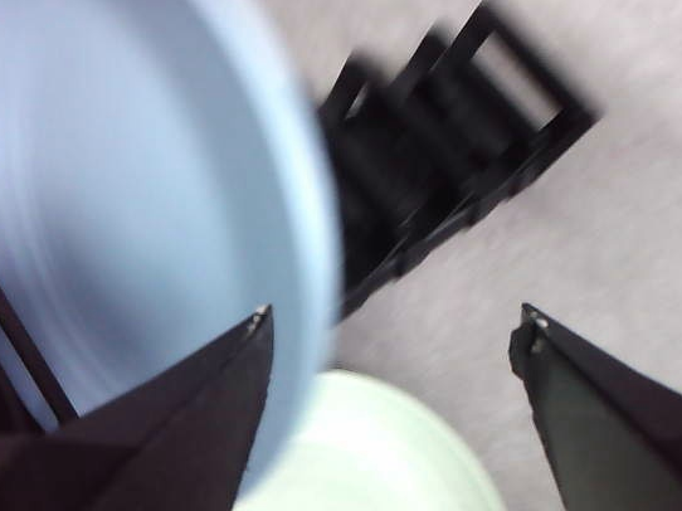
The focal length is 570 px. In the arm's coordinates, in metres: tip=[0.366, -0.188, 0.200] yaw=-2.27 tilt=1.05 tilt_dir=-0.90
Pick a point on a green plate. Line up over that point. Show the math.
Green plate: at (369, 448)
Spot straight below the gripper: (268, 494)
Gap right in the image ≈ 0.047 m
Gap up in the image ≈ 0.023 m
Image right, in the arm's axes = (cos(yaw), sin(yaw)) = (cos(-2.27), sin(-2.27)) = (-0.644, -0.765)
Image up, in the arm's axes = (-sin(yaw), cos(yaw)) = (0.765, -0.644)
Move = gap right · image right + gap up · image up = 0.047 · (-0.644, -0.765) + 0.023 · (0.765, -0.644) = (-0.013, -0.051) m
Target = tip + move = (0.366, -0.188) + (-0.013, -0.051) = (0.353, -0.239) m
Distance to move = √((-0.013)² + (-0.051)²) = 0.053 m
Lined up to begin with (within 0.02 m)? 0.053 ≥ 0.02, so no
